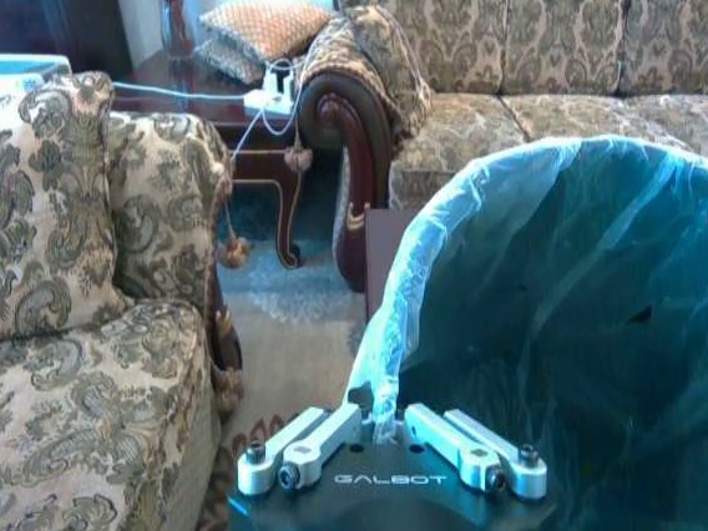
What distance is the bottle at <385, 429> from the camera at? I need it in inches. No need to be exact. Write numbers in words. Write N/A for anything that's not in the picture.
N/A
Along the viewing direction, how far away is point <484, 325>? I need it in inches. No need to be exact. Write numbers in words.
ten inches
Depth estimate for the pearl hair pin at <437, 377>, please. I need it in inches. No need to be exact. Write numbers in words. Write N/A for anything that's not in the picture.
N/A
